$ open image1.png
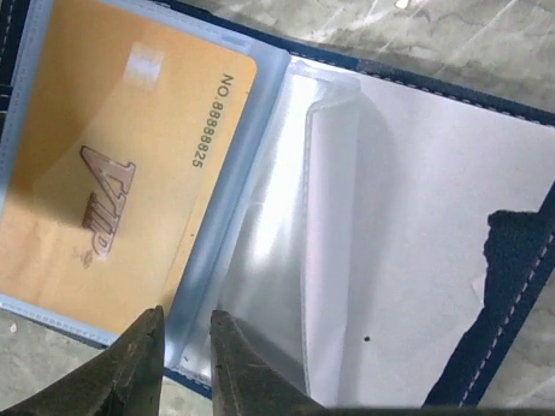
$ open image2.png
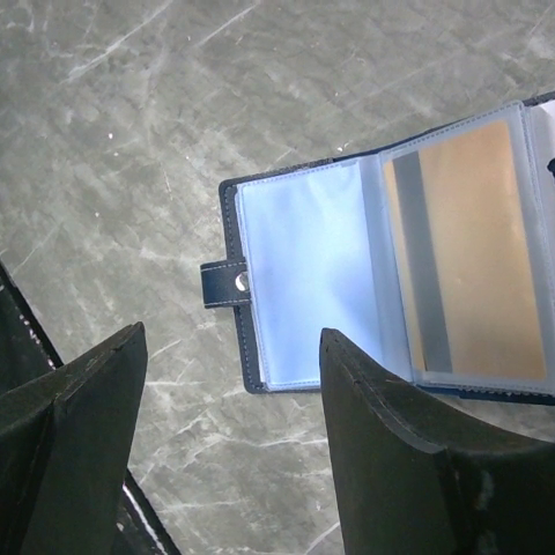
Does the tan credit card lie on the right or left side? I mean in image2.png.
right
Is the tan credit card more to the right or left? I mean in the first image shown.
left
